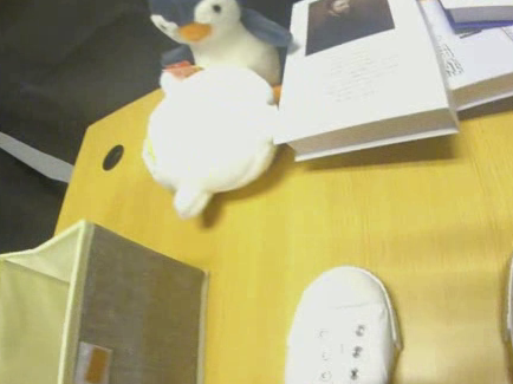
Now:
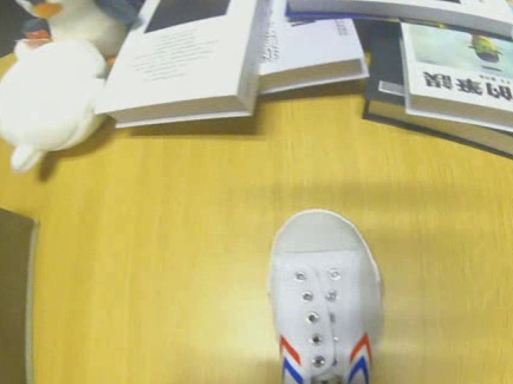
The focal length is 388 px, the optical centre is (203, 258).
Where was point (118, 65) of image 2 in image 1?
[288, 91]
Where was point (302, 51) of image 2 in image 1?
[483, 62]
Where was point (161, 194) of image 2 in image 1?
[362, 232]
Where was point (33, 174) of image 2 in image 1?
[198, 220]
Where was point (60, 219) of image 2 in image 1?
[235, 268]
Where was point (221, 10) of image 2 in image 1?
[387, 24]
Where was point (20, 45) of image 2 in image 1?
[166, 76]
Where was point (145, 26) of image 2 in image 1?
[304, 49]
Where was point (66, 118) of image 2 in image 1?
[241, 151]
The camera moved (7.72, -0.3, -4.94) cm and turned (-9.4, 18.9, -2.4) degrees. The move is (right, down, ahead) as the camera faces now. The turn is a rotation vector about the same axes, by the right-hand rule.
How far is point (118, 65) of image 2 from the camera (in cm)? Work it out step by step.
Same point in image 1: (288, 91)
Lens distortion: too large to triangulate
Depth by eye ≈ 37.9 cm
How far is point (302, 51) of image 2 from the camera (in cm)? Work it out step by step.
Same point in image 1: (483, 62)
Lens distortion: too large to triangulate
Depth by eye ≈ 30.8 cm
